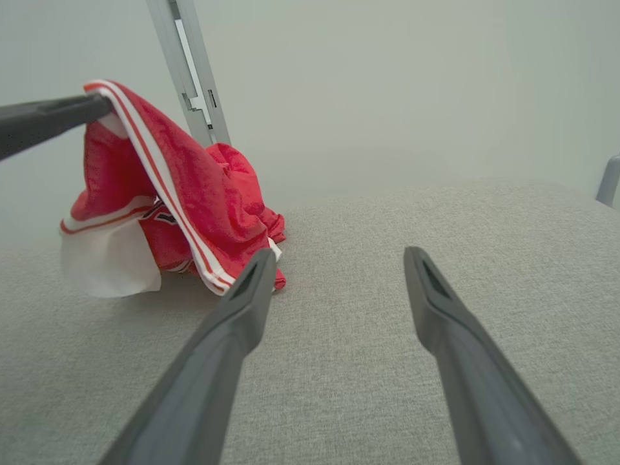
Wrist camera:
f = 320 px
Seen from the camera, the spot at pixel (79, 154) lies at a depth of 73.6 cm.
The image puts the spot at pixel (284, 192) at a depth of 79.4 cm.
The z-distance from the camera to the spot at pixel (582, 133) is 71.3 cm.
